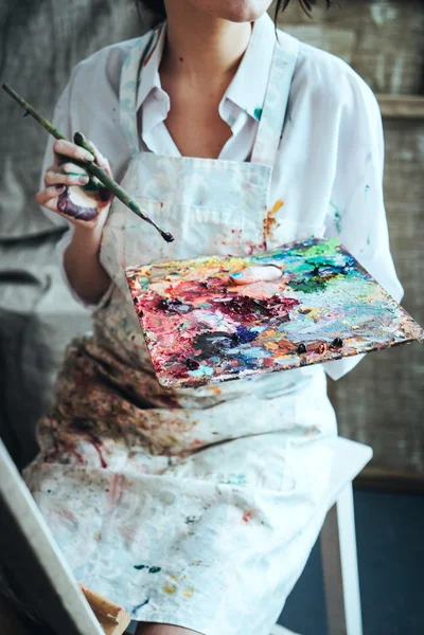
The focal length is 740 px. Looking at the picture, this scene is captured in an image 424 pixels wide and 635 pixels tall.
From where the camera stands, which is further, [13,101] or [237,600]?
[13,101]

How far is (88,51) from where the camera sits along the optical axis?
3.84ft

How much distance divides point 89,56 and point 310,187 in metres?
0.41

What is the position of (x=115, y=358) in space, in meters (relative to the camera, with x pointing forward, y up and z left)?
(1.04, -0.06, 0.14)

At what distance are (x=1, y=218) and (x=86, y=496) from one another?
606 mm

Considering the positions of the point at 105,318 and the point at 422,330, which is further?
the point at 105,318

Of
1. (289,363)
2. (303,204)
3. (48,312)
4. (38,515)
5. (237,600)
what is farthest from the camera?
(48,312)

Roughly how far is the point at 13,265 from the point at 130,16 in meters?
0.50

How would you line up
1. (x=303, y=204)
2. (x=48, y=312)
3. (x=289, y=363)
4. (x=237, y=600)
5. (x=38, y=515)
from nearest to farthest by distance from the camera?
(x=38, y=515)
(x=289, y=363)
(x=237, y=600)
(x=303, y=204)
(x=48, y=312)

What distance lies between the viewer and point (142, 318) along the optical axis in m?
0.76

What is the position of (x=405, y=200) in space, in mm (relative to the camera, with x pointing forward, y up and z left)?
(1381, 219, -361)

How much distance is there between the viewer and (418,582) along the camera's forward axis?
1.53m

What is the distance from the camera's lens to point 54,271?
139 centimetres

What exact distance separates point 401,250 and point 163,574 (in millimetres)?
834

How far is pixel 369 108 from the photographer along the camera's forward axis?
0.96 m

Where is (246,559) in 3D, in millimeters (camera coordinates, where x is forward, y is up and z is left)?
(849, -278, -40)

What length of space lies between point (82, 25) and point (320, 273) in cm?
62

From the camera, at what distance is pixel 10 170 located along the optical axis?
1284 millimetres

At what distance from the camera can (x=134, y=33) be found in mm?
1149

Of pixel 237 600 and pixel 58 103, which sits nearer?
pixel 237 600

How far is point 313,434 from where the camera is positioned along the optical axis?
994 mm

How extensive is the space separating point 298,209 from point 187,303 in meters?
0.27

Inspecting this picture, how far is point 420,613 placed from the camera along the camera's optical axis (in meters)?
1.47
